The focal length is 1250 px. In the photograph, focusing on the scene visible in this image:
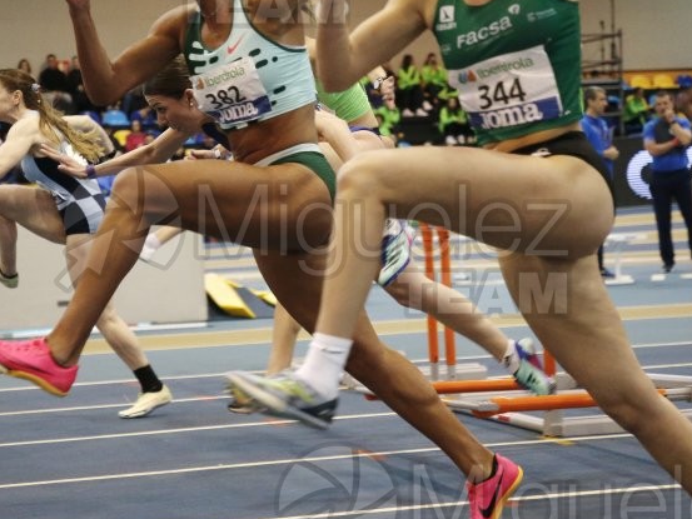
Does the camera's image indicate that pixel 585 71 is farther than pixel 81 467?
Yes

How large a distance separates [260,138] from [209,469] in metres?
2.46

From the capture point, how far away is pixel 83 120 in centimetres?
839

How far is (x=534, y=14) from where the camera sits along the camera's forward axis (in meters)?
3.28

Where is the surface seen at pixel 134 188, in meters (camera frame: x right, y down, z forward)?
(-0.62, -0.21, 3.67)

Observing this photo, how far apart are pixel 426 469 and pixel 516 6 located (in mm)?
2985

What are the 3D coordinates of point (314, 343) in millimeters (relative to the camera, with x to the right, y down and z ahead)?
(-75, 201, 3007)

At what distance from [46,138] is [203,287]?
4758 millimetres

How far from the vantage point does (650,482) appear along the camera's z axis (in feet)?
17.6

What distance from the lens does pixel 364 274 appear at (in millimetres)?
3028

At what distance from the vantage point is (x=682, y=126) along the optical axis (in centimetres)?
1327

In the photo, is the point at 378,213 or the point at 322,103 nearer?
the point at 378,213

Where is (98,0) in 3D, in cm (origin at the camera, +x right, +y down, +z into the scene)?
(-491, -513, 2463)

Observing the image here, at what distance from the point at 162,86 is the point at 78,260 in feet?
5.50

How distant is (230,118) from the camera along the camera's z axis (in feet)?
13.2

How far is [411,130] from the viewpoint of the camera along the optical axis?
23066mm

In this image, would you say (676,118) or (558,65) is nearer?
(558,65)

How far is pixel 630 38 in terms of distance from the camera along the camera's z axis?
2783cm

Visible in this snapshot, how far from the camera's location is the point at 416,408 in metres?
4.40

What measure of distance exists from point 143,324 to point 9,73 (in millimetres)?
4577

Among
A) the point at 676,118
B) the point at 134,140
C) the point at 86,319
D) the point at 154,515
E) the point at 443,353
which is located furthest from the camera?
the point at 134,140

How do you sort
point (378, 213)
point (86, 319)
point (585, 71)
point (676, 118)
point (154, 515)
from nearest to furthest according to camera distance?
1. point (378, 213)
2. point (86, 319)
3. point (154, 515)
4. point (676, 118)
5. point (585, 71)

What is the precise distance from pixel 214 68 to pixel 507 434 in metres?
3.37
